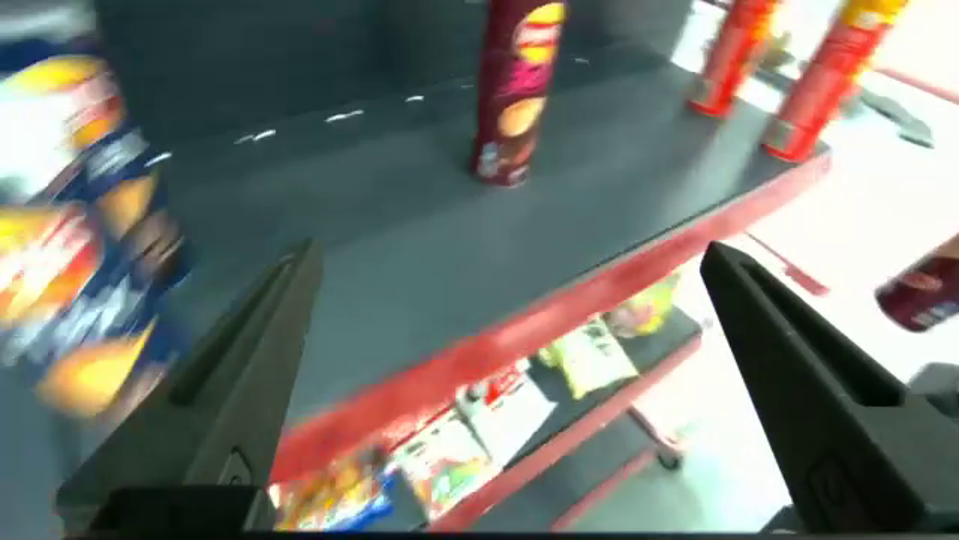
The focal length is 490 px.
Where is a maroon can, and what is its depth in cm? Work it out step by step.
Pixel: (514, 90)
Edges: (477, 84), (548, 95)
Size in pixels = sqrt((548 - 477)**2 + (95 - 84)**2) = 72 px
True size ~ 6.8 cm
Depth = focal length * true size / size in pixels = 490 * 6.8 / 72 = 46.3 cm
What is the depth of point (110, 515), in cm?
6.1
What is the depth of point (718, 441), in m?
1.384
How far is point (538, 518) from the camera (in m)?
1.088
